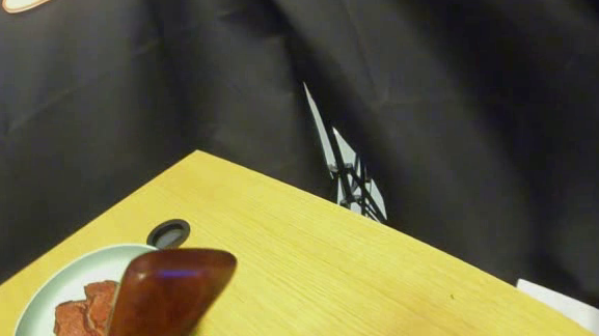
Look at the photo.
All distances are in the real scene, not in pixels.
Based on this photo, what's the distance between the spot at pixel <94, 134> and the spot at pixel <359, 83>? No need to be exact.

about 0.46 m

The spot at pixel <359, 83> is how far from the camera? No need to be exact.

about 0.57 m

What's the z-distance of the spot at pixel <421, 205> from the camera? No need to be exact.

about 0.62 m

